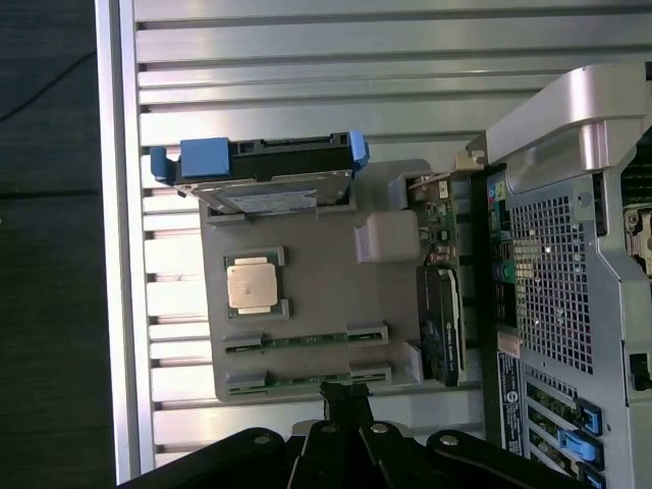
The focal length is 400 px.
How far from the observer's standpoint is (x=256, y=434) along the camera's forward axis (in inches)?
3.97

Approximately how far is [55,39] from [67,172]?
0.43m

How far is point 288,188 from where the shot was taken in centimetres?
25.6

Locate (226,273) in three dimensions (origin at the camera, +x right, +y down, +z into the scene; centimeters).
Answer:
(-9.0, 2.2, 36.6)

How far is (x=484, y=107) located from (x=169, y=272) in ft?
1.11

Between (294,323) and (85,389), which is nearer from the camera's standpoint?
(294,323)

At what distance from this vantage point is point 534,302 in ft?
0.98

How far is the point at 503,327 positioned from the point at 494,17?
0.30m

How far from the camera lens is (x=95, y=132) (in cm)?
124.8

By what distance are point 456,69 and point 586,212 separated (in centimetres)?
22.2

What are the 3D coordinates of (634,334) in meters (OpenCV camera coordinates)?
(0.166, 0.046, 0.213)

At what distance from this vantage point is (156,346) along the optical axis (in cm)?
37.4

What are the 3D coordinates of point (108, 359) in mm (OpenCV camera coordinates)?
(-664, 337, 1219)

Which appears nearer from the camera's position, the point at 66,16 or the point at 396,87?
the point at 396,87

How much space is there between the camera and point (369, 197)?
37.4cm

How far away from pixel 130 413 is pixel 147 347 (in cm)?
6.3

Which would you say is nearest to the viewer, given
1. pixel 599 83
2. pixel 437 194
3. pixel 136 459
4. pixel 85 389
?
pixel 599 83

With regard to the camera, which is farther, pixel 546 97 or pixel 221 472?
pixel 546 97

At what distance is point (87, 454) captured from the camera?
47.75 inches

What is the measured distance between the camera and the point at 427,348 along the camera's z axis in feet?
1.10

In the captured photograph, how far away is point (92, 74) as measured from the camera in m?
1.26

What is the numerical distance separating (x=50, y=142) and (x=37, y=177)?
0.392 feet

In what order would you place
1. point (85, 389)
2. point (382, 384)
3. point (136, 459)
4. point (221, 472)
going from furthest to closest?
point (85, 389)
point (136, 459)
point (382, 384)
point (221, 472)
